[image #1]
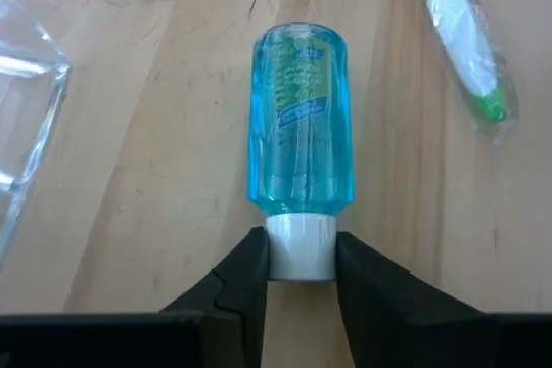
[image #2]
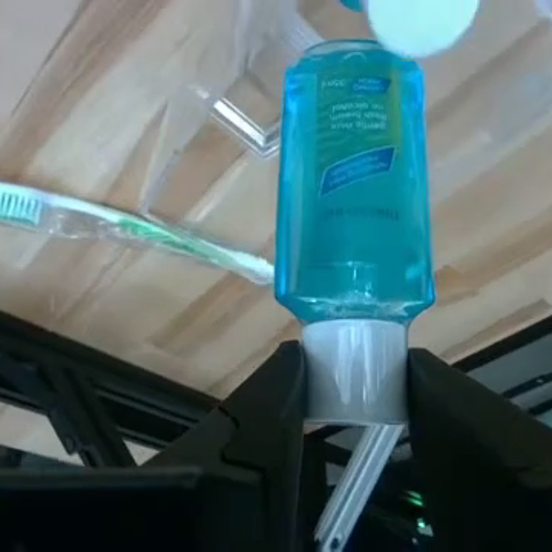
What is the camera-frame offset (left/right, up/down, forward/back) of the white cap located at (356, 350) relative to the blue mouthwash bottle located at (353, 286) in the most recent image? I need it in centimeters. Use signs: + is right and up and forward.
(0.1, -1.3, -0.1)
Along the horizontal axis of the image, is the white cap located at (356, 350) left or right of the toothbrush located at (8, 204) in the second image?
right
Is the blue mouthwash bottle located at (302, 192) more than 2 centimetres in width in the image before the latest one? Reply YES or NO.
YES
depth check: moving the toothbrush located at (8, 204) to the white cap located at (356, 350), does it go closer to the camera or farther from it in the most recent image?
closer
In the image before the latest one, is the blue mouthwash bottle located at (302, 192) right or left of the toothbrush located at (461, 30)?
left
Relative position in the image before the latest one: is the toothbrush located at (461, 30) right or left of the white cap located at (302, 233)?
right
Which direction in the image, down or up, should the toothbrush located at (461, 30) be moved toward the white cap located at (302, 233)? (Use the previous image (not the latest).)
down
